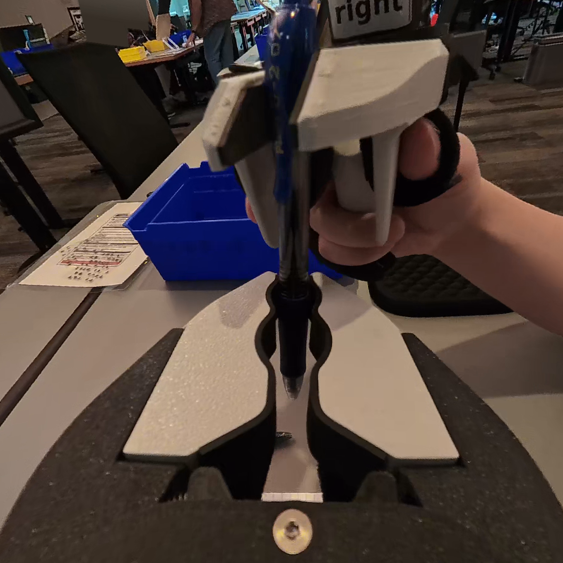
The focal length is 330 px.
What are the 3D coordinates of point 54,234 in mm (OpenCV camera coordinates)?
(-1515, -311, 2331)

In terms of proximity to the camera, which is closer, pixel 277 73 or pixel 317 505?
pixel 317 505

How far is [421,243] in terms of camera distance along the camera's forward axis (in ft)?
0.649

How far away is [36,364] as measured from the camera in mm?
412

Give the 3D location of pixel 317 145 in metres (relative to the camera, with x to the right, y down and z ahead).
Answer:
(0.007, -0.027, 0.069)

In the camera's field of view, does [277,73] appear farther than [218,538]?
Yes

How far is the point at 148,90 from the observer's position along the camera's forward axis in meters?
4.070

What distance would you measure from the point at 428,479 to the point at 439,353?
31.2 cm

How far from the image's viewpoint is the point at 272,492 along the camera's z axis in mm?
258

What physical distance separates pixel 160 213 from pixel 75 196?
2836 millimetres

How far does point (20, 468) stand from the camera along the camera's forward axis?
30.9 cm

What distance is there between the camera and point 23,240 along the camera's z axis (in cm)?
234.5

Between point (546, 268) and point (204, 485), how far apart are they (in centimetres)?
26.3

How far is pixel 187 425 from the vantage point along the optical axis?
6.8cm

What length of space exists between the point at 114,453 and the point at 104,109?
4.368 feet

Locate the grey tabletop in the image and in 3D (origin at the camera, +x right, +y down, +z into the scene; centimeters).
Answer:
[105, 334], at (-22.3, 6.8, 43.4)

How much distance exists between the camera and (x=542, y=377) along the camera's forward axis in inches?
11.66

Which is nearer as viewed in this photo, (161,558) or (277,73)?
(161,558)
